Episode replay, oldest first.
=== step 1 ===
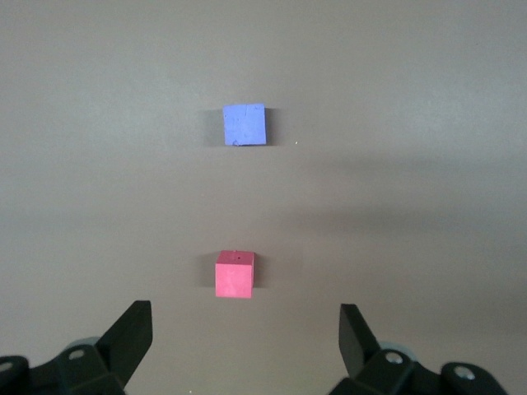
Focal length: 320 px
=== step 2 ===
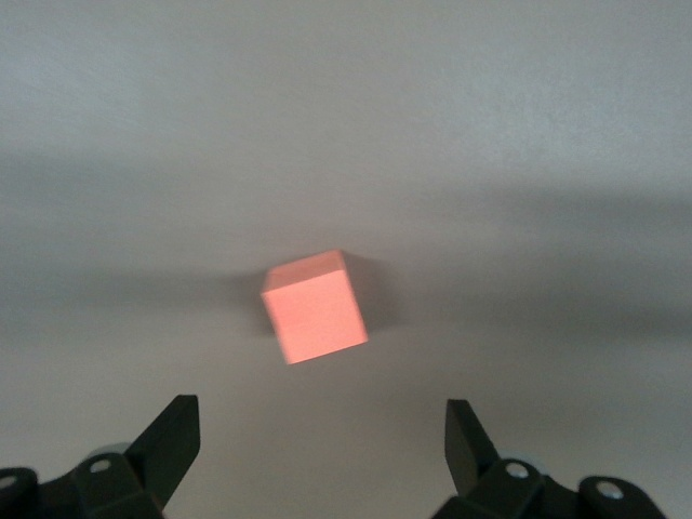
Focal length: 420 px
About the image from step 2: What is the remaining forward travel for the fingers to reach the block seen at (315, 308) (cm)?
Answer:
About 14cm.
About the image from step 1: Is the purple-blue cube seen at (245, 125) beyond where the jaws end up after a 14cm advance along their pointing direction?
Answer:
Yes.
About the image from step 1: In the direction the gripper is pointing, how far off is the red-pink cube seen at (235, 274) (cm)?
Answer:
About 35cm.
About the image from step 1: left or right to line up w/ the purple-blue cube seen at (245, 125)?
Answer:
Left.
